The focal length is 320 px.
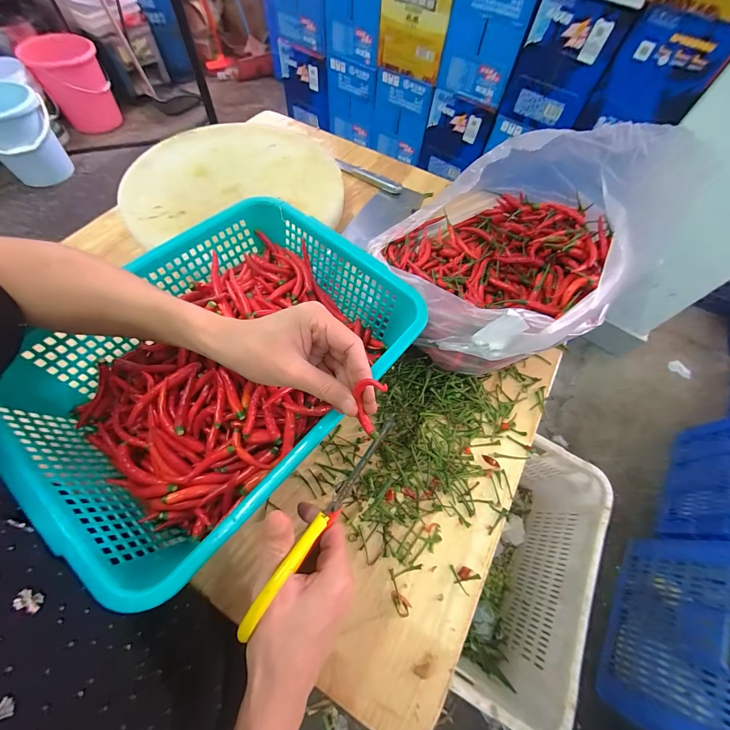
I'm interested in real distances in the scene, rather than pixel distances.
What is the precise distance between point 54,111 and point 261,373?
8.690ft

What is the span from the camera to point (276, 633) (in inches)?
8.64

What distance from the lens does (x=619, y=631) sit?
0.923 meters

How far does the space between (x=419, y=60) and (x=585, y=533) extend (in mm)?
1499

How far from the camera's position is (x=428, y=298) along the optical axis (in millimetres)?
368

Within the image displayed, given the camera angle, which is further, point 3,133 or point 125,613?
point 3,133

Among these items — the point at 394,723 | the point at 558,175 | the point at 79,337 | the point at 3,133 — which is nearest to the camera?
the point at 394,723

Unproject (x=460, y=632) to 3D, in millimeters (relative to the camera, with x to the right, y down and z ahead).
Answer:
(96, 269, 319)

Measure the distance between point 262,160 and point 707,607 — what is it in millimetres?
1393

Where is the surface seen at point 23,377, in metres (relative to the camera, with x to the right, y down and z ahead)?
(-0.351, 0.013, 0.327)

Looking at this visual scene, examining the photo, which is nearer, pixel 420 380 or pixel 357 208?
pixel 420 380

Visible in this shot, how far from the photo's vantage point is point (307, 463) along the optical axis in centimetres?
38.6

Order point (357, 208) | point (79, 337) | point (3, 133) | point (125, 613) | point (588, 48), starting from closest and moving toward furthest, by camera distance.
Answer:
point (125, 613)
point (79, 337)
point (357, 208)
point (588, 48)
point (3, 133)

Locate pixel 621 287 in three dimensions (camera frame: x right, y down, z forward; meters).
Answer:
(0.957, -0.290, 1.185)

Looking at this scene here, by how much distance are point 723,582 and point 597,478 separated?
33.3 cm

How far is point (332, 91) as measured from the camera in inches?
50.19

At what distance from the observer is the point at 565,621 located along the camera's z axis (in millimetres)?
745

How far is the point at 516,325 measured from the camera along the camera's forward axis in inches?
14.28

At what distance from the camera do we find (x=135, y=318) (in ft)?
0.912

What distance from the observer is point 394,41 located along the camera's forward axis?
1034 mm

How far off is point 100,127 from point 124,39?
19.08 inches

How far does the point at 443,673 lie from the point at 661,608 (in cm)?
96.3

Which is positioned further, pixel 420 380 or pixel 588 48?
pixel 588 48
